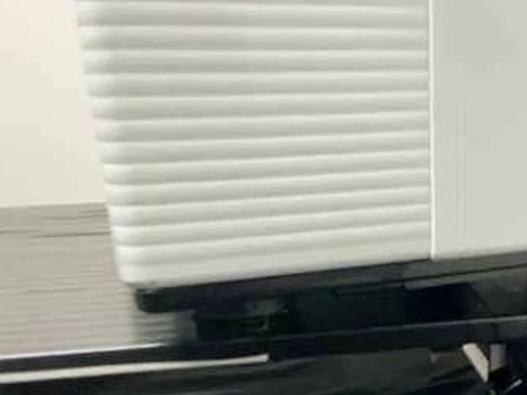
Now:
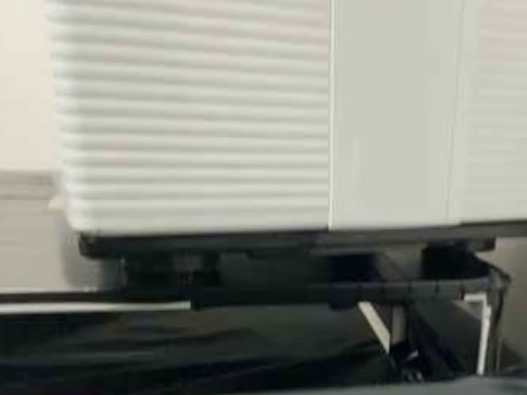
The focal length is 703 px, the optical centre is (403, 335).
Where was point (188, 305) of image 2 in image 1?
[264, 357]
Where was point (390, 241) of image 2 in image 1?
[501, 266]
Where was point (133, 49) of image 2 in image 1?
[184, 52]
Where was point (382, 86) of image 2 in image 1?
[494, 76]
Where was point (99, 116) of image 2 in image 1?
[147, 140]
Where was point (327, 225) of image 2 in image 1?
[429, 255]
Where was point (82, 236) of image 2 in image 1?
[137, 288]
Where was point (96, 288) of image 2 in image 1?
[159, 342]
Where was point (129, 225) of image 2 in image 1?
[190, 273]
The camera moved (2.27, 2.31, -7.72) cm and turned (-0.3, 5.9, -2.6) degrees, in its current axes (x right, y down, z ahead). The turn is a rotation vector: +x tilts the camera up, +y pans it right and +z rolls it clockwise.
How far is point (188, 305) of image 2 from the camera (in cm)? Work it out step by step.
In image 1: (264, 357)
Lens distortion: small
Without the rotation = (264, 357) rotated by (0.3, -5.9, 2.6) degrees = (186, 346)
Disparity in y = 346 - 305 = 41 px
Pixels from centre = 346 - 335 = 11 px
Depth = (focal length · move down - pixels from centre · move ahead) / disparity = (703 · 2.31 - 11 · (-7.72)) / 41 = (1623.93 - (-84.92)) / 41 = 1708.85 / 41 = 41.7 cm
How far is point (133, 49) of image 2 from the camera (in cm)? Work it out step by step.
In image 1: (184, 52)
Lens distortion: small
Without the rotation = (184, 52) rotated by (0.3, -5.9, 2.6) degrees = (115, 25)
Disparity in y = 25 - 49 = -24 px
Pixels from centre = 25 - 335 = -310 px
Depth = (focal length · move down - pixels from centre · move ahead) / disparity = (703 · 2.31 - (-310) · (-7.72)) / (-24) = (1623.93 - 2393.2) / (-24) = -769.27 / (-24) = 32.1 cm
